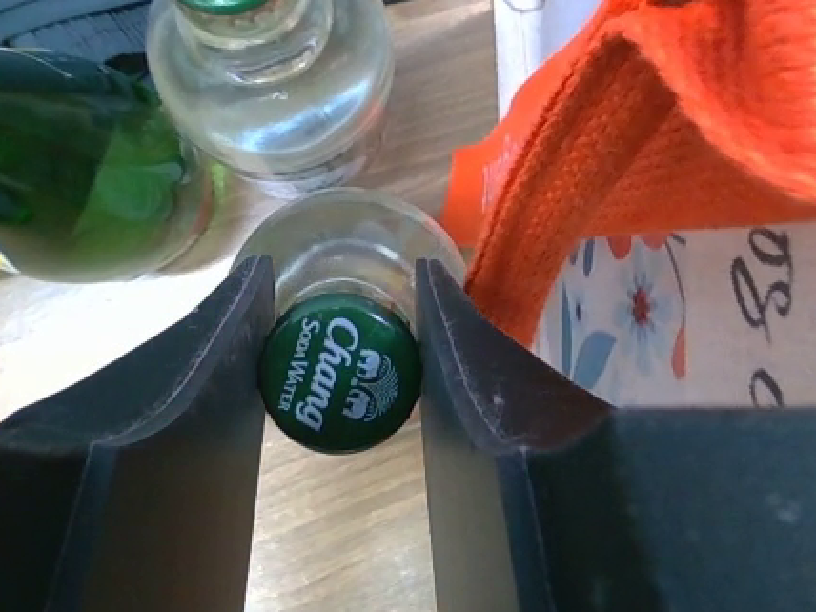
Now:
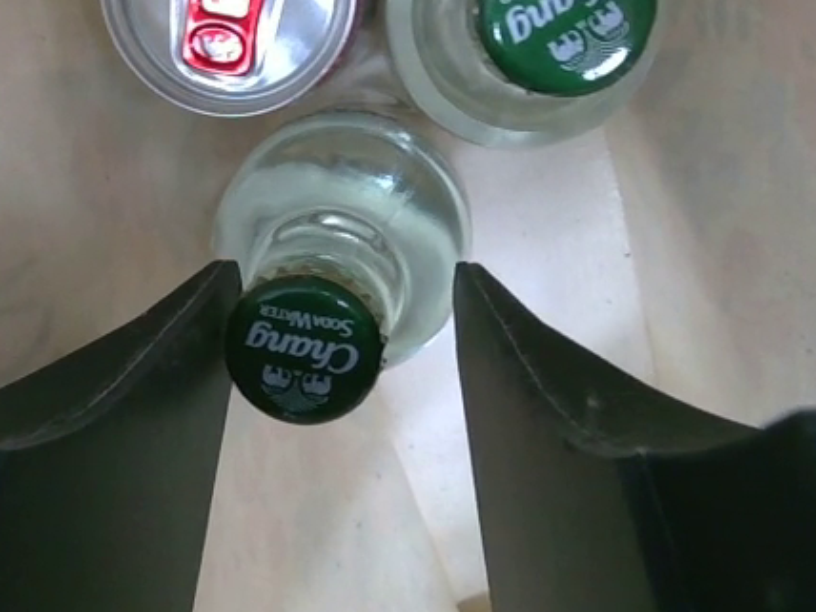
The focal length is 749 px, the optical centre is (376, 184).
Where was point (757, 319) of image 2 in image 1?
out of view
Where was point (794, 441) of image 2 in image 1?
on the gripper
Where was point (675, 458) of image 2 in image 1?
on the gripper
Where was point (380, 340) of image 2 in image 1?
moved
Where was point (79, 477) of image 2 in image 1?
on the gripper
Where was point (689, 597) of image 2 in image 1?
on the gripper
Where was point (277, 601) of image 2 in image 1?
out of view
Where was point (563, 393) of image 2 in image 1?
on the gripper
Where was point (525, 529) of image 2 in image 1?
on the gripper
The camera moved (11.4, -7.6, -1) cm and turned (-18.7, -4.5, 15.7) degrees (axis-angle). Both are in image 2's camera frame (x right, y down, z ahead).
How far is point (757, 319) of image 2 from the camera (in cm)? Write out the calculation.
Match in image 1: out of view, so can't triangulate
Depth by eye ~ 18.9 cm
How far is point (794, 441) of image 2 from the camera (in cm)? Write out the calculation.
Match in image 1: it moves with the camera, so can't triangulate
Depth by eye ~ 3.4 cm
